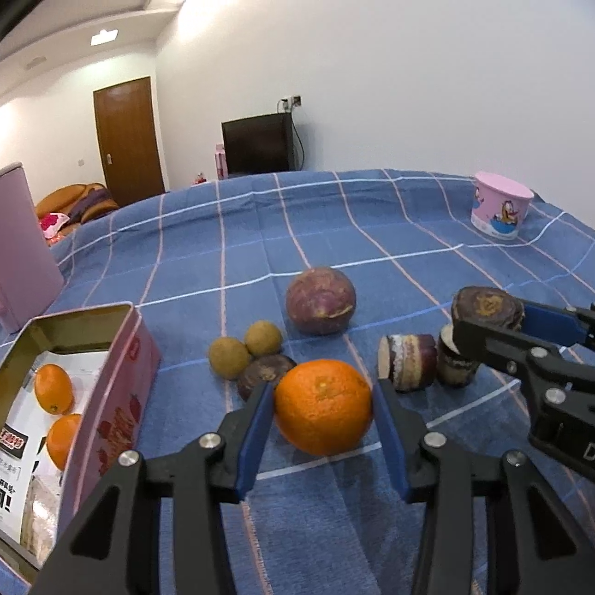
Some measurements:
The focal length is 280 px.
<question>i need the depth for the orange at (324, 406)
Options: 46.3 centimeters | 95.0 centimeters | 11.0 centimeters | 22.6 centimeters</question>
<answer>11.0 centimeters</answer>
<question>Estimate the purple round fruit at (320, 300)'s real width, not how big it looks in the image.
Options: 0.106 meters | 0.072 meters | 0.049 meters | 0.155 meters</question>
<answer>0.049 meters</answer>
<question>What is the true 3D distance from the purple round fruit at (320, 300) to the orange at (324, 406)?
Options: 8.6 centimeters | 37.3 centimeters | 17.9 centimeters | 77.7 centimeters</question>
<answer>8.6 centimeters</answer>
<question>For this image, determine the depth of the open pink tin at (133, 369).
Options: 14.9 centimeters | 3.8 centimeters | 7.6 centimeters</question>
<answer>14.9 centimeters</answer>
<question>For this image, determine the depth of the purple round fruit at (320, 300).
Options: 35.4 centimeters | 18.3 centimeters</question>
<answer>18.3 centimeters</answer>
